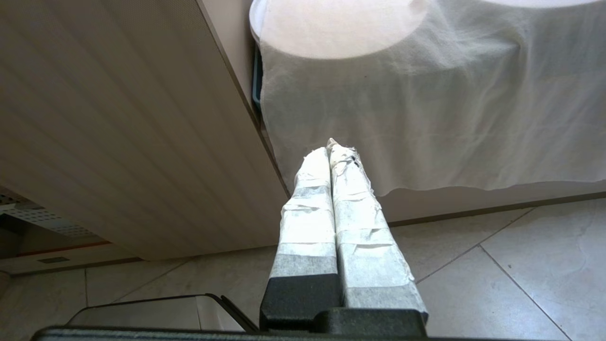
What's the camera depth reading for the spot at (295, 120)?
Options: 62.9 cm | 143.0 cm | 41.8 cm | 94.9 cm
41.8 cm
What's the camera depth reading for the spot at (136, 273)?
Options: 37.4 cm | 81.1 cm | 176.1 cm | 17.2 cm
81.1 cm
What's the camera depth reading for the spot at (378, 91)?
Options: 20.6 cm | 38.8 cm
38.8 cm
What's the camera depth reading for the spot at (43, 102)?
Options: 19.3 cm | 58.5 cm | 33.6 cm
33.6 cm
What's the camera depth reading for the spot at (256, 143)?
Options: 86.8 cm | 21.4 cm | 174.6 cm | 43.1 cm
43.1 cm
